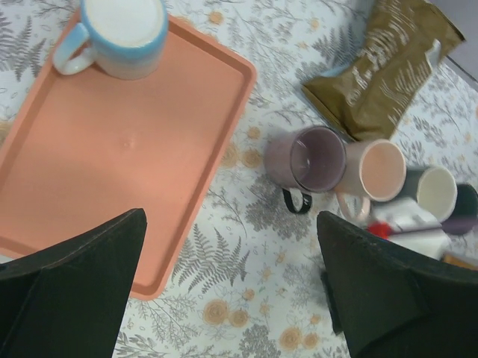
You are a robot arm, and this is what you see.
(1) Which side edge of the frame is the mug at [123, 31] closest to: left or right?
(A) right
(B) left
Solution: B
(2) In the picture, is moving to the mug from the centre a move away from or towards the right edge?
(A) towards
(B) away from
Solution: B
